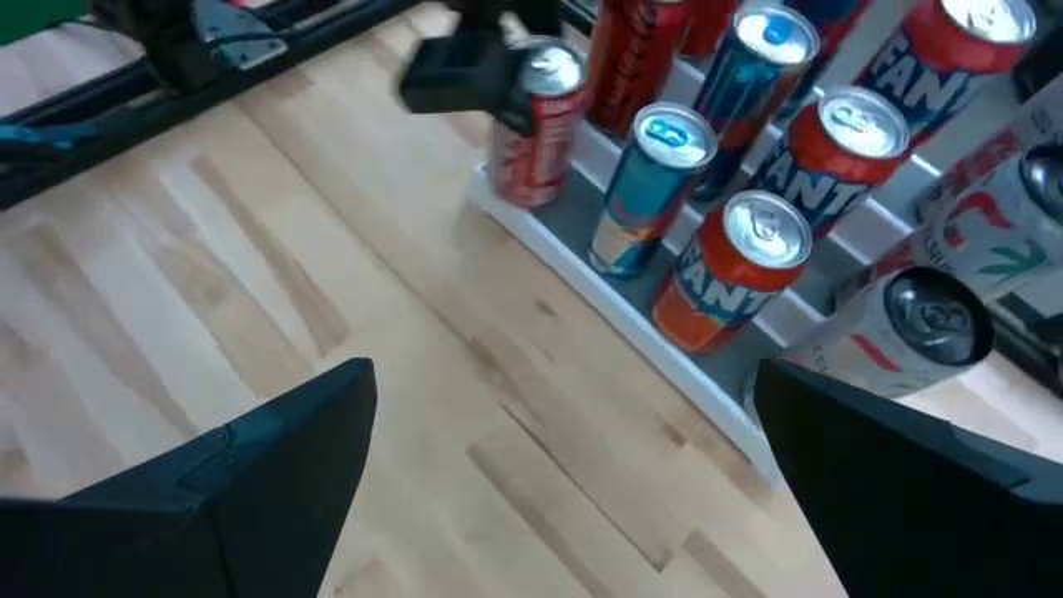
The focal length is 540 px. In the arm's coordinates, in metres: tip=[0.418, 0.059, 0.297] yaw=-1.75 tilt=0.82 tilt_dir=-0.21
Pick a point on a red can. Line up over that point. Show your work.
Red can: at (640, 27)
Spot straight below the gripper: (533, 513)
Gap right in the picture ≈ 0.067 m
Gap up in the picture ≈ 0.290 m
Picture right, in the arm's axes = (cos(yaw), sin(yaw)) = (cos(-1.75), sin(-1.75)) = (-0.178, -0.984)
Picture up, in the arm's axes = (-sin(yaw), cos(yaw)) = (0.984, -0.178)
Move = gap right × picture right + gap up × picture up = 0.067 × (-0.178, -0.984) + 0.290 × (0.984, -0.178) = (0.273, -0.118) m
Target = tip + move = (0.418, 0.059) + (0.273, -0.118) = (0.691, -0.059) m
Length of the move = √(0.273² + (-0.118)²) = 0.297 m
Lined up before the move (within 0.02 m)? 0.297 ≥ 0.02, so no
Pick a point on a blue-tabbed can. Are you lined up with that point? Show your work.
Blue-tabbed can: at (670, 150)
Spot straight below the gripper: (533, 513)
Gap right in the picture ≈ 0.077 m
Gap up in the picture ≈ 0.188 m
Picture right, in the arm's axes = (cos(yaw), sin(yaw)) = (cos(-1.75), sin(-1.75)) = (-0.178, -0.984)
Picture up, in the arm's axes = (-sin(yaw), cos(yaw)) = (0.984, -0.178)
Move = gap right × picture right + gap up × picture up = 0.077 × (-0.178, -0.984) + 0.188 × (0.984, -0.178) = (0.171, -0.109) m
Target = tip + move = (0.418, 0.059) + (0.171, -0.109) = (0.589, -0.050) m
Length of the move = √(0.171² + (-0.109)²) = 0.203 m
Lined up (within 0.02 m)? 0.203 ≥ 0.02, so no
